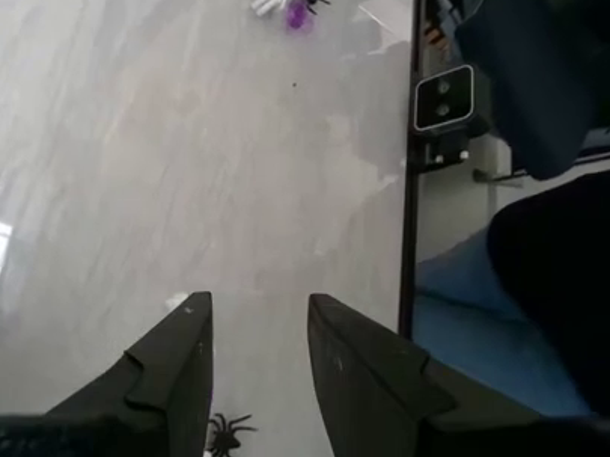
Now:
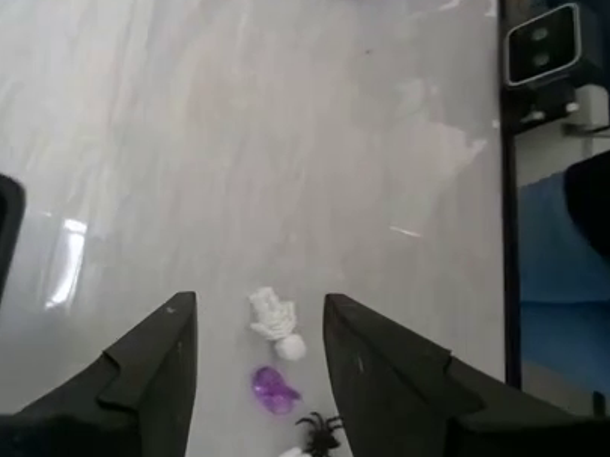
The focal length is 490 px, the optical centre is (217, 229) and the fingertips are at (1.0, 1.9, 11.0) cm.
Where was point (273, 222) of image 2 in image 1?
[196, 234]
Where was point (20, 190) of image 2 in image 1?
out of view
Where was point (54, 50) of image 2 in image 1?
out of view
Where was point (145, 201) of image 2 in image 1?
[72, 205]
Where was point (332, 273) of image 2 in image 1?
[246, 288]
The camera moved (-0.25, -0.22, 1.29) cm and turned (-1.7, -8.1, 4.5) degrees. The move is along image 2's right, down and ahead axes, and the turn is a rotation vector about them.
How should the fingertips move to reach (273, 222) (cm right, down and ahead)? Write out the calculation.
Match in image 1: (196, 234)
Lens distortion: small
Corrected for the turn = (196, 234) rotated by (1.7, 8.1, -4.5) degrees = (265, 218)
Shift in x = 265 - 273 = -8 px, too small to triangulate
Estimated depth: about 23.5 cm
Right of the camera = (x - centre x) * depth / focal length = (273 - 217) * 23.5 / 490 = 2.7 cm
Down from the camera = (y - centre y) * depth / focal length = (222 - 229) * 23.5 / 490 = -0.3 cm
From the fingertips = (right, down, depth) - fingertips = (2.7, -0.3, 23.5) - (1.0, 1.9, 11.0) = (1.7, -2.2, 12.5) cm
Between the fingers? no
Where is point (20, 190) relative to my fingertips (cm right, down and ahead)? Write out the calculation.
Match in image 1: out of view, so can't triangulate
Estimated depth: about 13.4 cm
Right of the camera = (x - centre x) * depth / focal length = (20 - 217) * 13.4 / 490 = -5.4 cm
Down from the camera = (y - centre y) * depth / focal length = (190 - 229) * 13.4 / 490 = -1.1 cm
From the fingertips = (right, down, depth) - fingertips = (-5.4, -1.1, 13.4) - (1.0, 1.9, 11.0) = (-6.4, -3.0, 2.4) cm
Between the fingers? no
